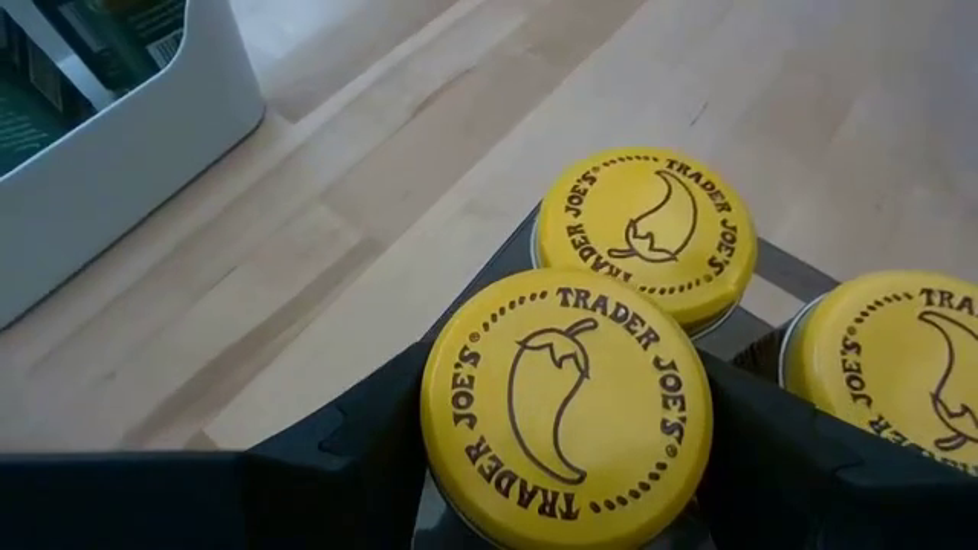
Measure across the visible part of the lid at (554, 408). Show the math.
Physical size ≈ 4.6 cm
Edge pixels: (422, 408), (711, 408)
Size in pixels = 711 - 422 = 289 px
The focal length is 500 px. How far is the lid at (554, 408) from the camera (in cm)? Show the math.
Depth = focal length * physical size / size in pixels = 500 * 4.6 / 289 = 8.0 cm
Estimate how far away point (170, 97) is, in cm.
21.3
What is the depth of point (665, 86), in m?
0.285
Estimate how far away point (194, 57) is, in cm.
21.2
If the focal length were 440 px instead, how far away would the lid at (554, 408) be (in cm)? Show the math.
Depth = focal length * physical size / size in pixels = 440 * 4.6 / 289 = 7.0 cm
